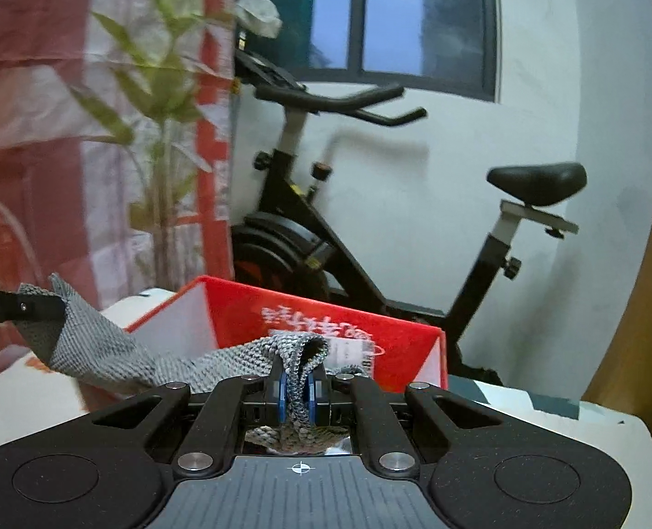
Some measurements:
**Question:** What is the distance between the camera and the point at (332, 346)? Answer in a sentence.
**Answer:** The depth is 0.400 meters.

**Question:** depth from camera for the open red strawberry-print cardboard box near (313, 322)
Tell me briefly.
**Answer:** About 0.399 meters from the camera.

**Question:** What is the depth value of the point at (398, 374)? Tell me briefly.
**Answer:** Estimated at 0.389 meters.

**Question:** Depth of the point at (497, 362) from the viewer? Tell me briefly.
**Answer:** 1.102 meters from the camera.

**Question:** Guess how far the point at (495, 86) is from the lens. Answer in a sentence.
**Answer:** It's about 0.909 meters away.

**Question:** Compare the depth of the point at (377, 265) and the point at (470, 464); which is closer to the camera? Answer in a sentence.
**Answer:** That would be the point at (470, 464).

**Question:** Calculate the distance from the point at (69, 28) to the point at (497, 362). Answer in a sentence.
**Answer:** It's about 1.467 meters.

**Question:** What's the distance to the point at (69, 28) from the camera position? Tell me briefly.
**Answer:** 0.315 meters, roughly.

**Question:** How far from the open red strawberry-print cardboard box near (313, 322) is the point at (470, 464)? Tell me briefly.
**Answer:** Looks like 0.352 meters.

